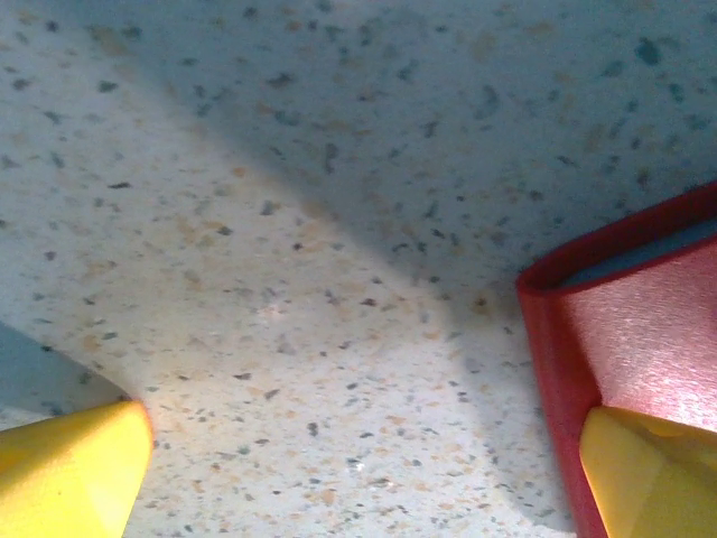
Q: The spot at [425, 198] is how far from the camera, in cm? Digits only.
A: 7.8
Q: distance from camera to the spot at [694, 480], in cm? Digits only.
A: 6.3
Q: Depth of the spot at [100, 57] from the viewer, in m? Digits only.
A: 0.063
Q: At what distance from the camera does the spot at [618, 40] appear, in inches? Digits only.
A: 2.7
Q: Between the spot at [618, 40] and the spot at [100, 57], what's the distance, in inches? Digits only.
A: 3.1
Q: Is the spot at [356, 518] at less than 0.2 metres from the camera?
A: yes
